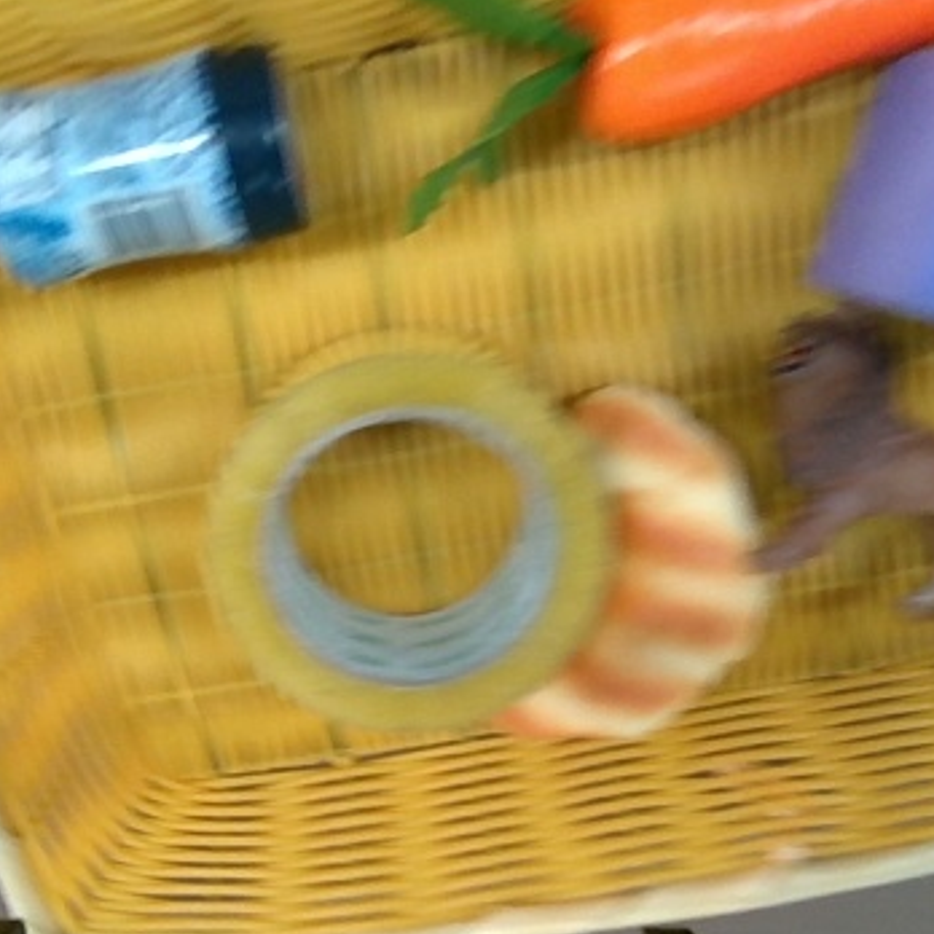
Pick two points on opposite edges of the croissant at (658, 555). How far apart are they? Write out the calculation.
Physical span ≈ 10.1 cm
Opposite edges: (613, 736), (692, 420)
Apparent span = √((692 − 613)² + (736 − 420)²) = 326 px
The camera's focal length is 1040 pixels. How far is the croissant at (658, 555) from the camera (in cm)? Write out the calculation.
Depth = focal length × physical span / apparent span = 1040 × 10.1 / 326 = 32.2 cm
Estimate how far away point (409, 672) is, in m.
0.308
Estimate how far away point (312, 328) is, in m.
0.314
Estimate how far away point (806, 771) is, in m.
0.334
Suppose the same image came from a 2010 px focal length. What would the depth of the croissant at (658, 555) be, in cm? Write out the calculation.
Depth = focal length × physical span / apparent span = 2010 × 10.1 / 326 = 62.3 cm
